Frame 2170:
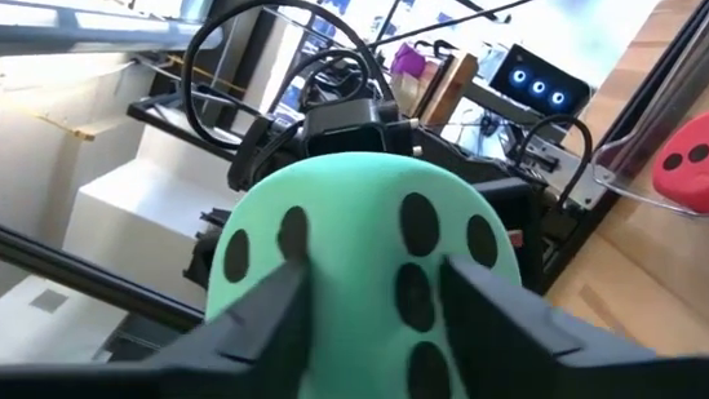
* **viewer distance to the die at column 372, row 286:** 0.10m
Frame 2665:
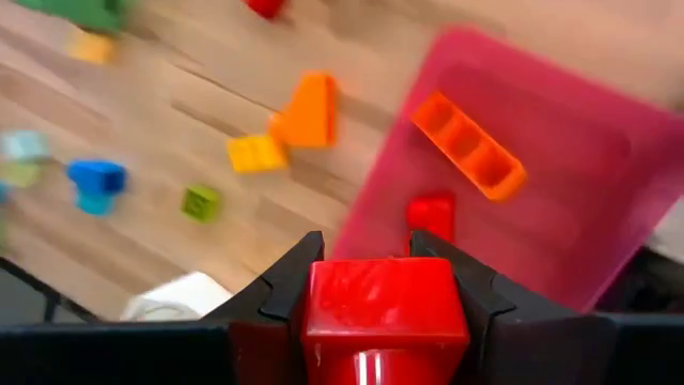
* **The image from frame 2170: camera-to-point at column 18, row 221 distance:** 3.04m
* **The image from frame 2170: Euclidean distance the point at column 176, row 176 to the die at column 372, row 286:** 3.85m
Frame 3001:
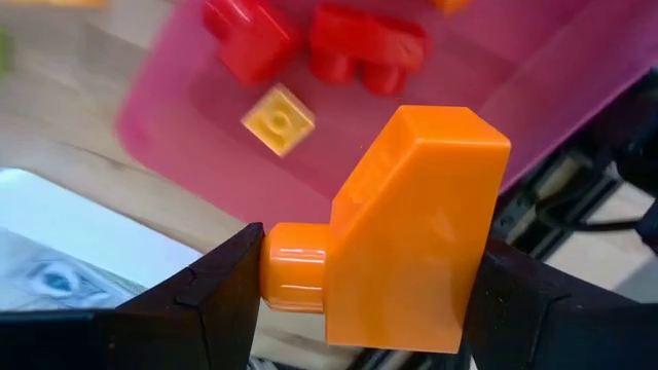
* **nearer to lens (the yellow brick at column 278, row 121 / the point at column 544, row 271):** the point at column 544, row 271
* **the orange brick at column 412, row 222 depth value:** 0.08m
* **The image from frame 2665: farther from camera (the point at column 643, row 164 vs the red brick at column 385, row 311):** the point at column 643, row 164
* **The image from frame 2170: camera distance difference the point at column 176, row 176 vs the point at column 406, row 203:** 3.50m
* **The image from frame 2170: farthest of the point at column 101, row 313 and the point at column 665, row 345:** the point at column 101, row 313
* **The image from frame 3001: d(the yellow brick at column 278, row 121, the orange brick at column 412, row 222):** 0.15m
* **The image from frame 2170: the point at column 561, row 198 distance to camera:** 0.50m
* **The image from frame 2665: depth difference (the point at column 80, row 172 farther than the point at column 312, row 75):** 0.09m
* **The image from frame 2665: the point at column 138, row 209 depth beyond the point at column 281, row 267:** 0.34m
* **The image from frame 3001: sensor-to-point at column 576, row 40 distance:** 0.21m
